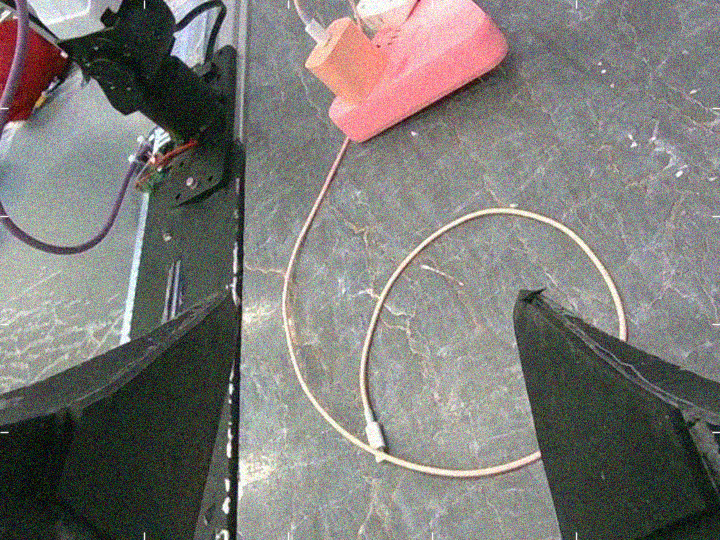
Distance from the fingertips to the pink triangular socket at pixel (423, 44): 26.9 cm.
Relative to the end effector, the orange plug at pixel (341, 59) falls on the left.
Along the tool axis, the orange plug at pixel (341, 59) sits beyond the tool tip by 24.4 cm.
